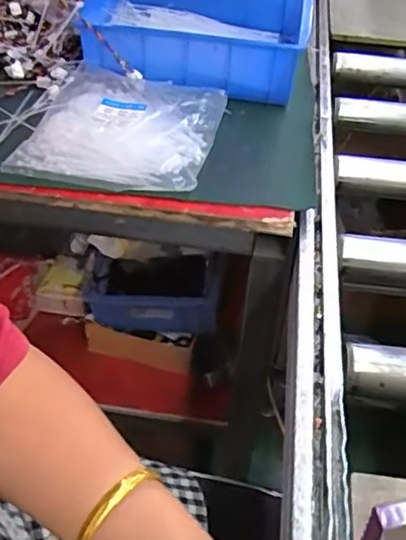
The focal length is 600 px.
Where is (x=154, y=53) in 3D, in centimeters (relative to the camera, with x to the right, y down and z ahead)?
(-6.0, -26.8, 71.8)

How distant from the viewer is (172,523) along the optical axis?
33.2cm

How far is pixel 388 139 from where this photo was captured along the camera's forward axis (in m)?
0.863

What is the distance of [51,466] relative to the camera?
36.1 centimetres

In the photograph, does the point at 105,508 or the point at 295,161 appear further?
the point at 295,161

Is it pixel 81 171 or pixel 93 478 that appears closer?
pixel 93 478

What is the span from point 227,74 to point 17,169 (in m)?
0.281

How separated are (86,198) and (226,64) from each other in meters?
0.251

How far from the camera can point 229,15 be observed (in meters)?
0.859

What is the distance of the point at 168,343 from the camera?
0.939 m

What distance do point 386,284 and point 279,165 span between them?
1.284ft

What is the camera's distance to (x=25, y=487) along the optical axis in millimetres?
376

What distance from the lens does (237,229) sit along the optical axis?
624mm

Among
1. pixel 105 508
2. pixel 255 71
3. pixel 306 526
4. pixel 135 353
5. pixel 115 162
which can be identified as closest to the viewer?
pixel 105 508

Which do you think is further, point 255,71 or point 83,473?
point 255,71

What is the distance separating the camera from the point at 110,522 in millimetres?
342

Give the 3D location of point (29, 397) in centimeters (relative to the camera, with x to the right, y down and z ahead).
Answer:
(-10.5, 7.6, 37.4)

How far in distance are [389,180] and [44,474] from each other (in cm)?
55.4

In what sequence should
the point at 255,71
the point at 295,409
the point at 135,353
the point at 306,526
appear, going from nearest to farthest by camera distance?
the point at 306,526 < the point at 295,409 < the point at 255,71 < the point at 135,353

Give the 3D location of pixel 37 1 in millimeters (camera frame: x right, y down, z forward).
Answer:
(-233, -376, 812)

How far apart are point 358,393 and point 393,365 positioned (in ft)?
0.139

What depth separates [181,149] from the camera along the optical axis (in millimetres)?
660

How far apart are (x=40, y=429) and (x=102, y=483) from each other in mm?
49
